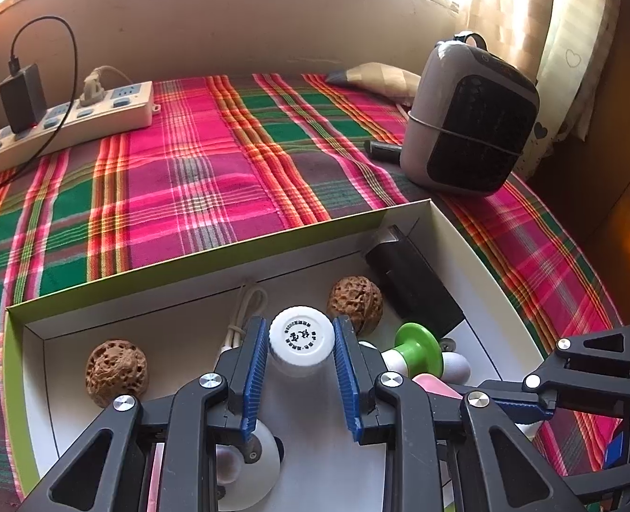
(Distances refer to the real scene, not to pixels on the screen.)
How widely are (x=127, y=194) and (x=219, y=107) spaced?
0.159 m

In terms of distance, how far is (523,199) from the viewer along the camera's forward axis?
294mm

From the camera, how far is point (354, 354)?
9.2cm

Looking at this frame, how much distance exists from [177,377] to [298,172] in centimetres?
16.8

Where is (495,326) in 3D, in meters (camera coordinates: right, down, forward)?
(0.105, 0.041, 0.143)

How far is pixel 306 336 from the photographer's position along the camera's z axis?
0.369 ft

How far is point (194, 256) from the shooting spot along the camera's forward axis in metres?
0.113

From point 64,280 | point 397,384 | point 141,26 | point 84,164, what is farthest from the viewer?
point 141,26

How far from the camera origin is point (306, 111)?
11.65 inches

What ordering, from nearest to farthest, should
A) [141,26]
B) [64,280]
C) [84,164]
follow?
[64,280] < [84,164] < [141,26]

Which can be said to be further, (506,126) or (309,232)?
(506,126)

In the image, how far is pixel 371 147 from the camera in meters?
0.255

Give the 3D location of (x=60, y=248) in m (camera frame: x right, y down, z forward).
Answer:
(-0.162, -0.004, 0.132)

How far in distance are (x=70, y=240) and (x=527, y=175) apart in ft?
3.450

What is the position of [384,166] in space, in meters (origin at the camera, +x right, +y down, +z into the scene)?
(0.064, -0.080, 0.249)

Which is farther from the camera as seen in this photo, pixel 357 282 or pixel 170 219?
pixel 170 219

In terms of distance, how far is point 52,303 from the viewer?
0.284 feet

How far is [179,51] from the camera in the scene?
0.322 meters

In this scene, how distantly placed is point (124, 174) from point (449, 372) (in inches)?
9.67

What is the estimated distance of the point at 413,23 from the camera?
0.405 m

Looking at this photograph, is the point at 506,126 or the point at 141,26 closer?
the point at 506,126

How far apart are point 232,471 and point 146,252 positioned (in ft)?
0.408

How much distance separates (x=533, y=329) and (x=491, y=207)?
13.5cm
